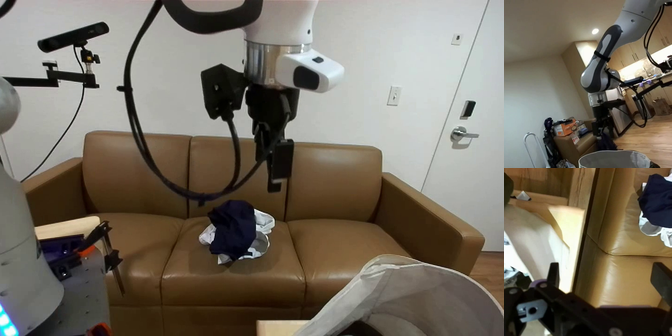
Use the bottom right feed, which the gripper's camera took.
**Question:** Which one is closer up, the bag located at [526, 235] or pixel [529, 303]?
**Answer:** Pixel [529, 303] is closer.

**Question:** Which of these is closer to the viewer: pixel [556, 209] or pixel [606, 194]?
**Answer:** Pixel [556, 209] is in front.

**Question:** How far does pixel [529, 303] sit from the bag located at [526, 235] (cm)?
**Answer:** Straight line: 37.6 cm.

